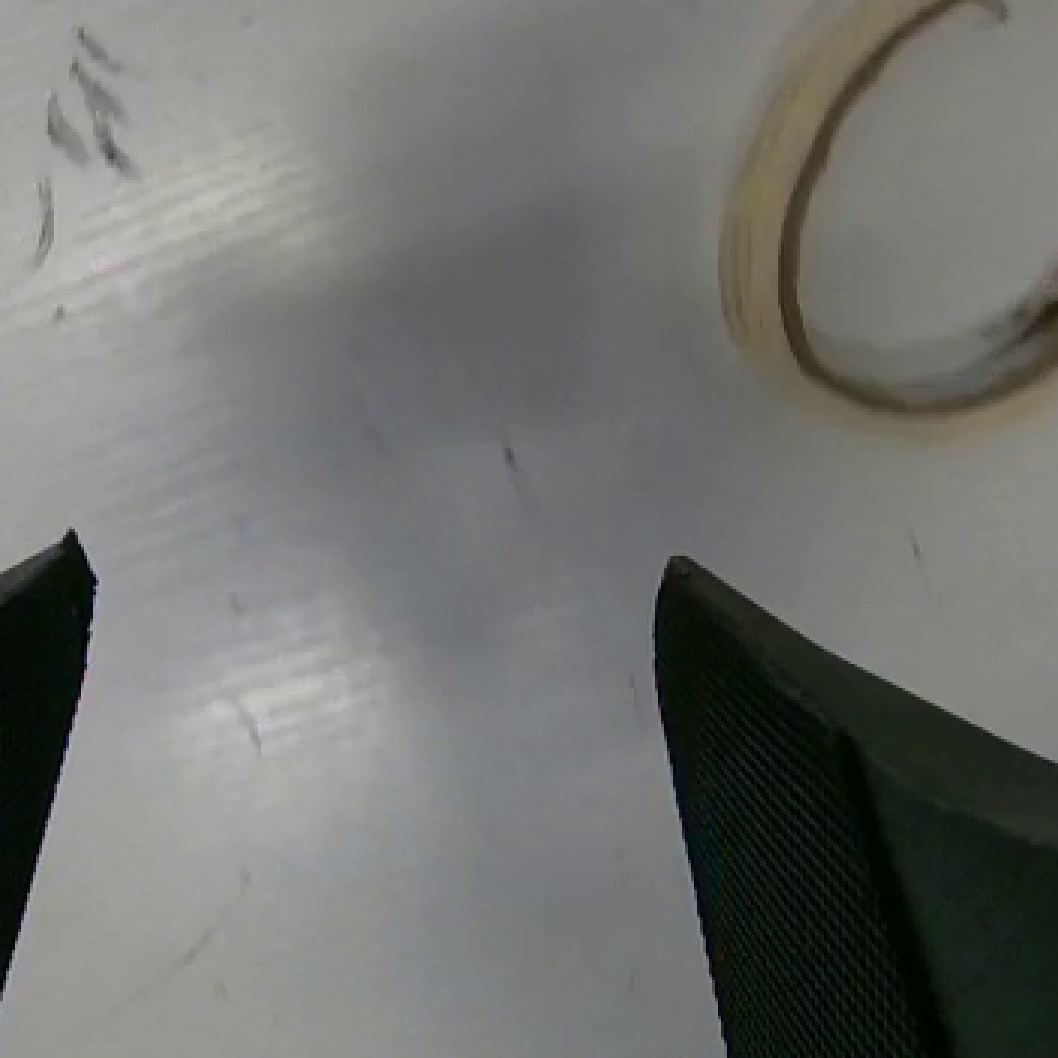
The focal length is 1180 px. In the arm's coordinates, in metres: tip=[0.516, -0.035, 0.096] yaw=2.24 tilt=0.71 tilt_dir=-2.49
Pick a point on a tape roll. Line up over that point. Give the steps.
Tape roll: at (755, 241)
Going straight down, the gripper lands at: (381, 449)
Error right in the picture ≈ 0.067 m
Error up in the picture ≈ 0.041 m
Picture right, in the arm's axes = (cos(yaw), sin(yaw)) = (cos(2.24), sin(2.24)) = (-0.620, 0.784)
Picture up, in the arm's axes = (-sin(yaw), cos(yaw)) = (-0.784, -0.620)
Move = error right × picture right + error up × picture up = 0.067 × (-0.620, 0.784) + 0.041 × (-0.784, -0.620) = (-0.074, 0.027) m
Target = tip + move = (0.516, -0.035) + (-0.074, 0.027) = (0.442, -0.008) m
Distance to move = √((-0.074)² + 0.027²) = 0.079 m
Lined up before the move (within 0.02 m)? 0.079 ≥ 0.02, so no
